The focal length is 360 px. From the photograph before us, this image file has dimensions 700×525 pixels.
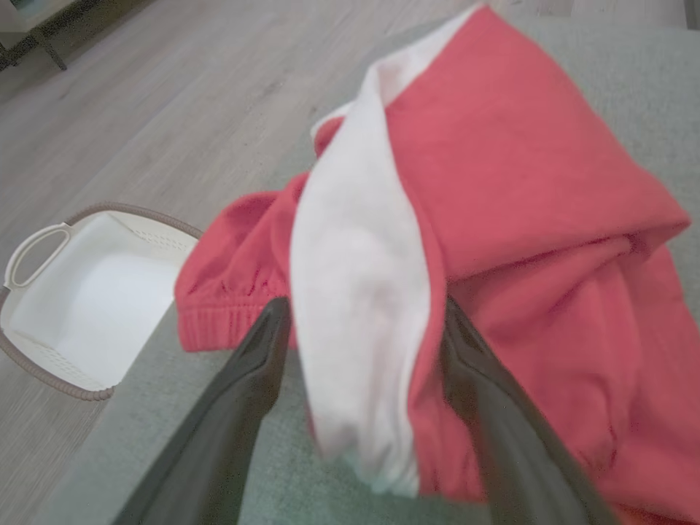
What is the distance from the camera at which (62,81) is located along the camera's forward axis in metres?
1.23

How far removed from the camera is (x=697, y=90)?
6.97 inches

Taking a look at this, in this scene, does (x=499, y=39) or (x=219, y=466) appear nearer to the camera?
(x=219, y=466)

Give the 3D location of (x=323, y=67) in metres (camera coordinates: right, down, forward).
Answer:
(-0.071, -0.523, 0.979)

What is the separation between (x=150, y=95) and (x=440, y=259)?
1240 millimetres

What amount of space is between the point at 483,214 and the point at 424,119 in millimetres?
37

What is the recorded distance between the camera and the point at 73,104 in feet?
3.66

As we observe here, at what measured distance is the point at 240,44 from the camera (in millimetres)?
1141

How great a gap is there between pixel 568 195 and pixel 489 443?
0.206 feet

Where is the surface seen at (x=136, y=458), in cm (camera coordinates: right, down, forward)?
(-8.4, 7.7, 13.6)

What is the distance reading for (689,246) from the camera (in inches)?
5.00

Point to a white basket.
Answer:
[92,306]

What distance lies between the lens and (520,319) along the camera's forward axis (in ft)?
0.29

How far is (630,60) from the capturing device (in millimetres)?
204

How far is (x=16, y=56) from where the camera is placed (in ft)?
4.37

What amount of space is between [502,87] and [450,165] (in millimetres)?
33

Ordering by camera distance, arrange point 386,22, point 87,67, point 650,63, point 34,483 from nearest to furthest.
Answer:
point 650,63 → point 34,483 → point 386,22 → point 87,67

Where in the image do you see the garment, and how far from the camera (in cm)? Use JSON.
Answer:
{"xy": [536, 219], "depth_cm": 8.7}

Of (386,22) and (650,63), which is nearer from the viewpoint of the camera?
(650,63)
